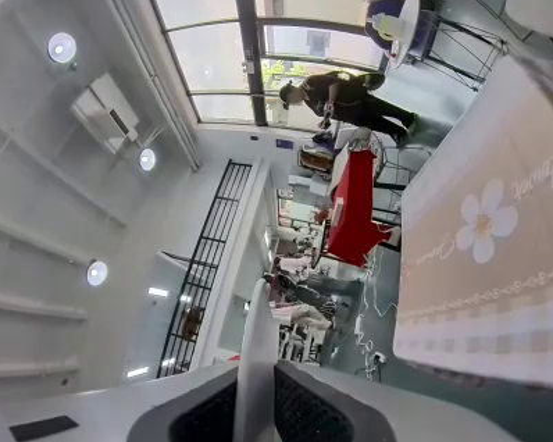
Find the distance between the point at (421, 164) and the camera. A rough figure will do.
Around 6 feet

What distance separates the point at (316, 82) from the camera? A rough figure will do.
Around 7 feet

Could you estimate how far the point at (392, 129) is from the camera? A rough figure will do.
Around 8 feet

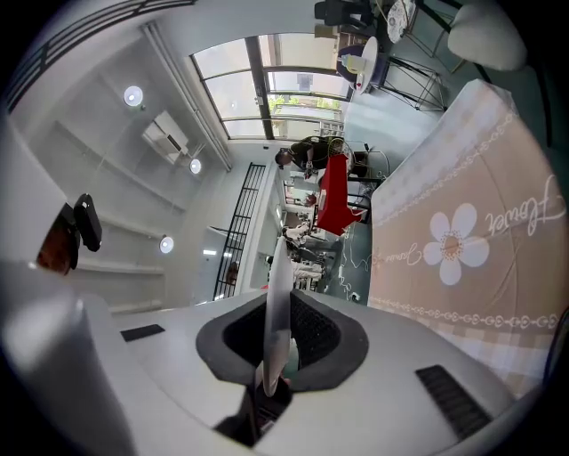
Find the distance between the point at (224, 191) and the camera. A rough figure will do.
Around 18 feet

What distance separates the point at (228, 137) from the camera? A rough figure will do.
Around 16 feet

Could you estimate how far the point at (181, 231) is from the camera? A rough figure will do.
Around 16 feet

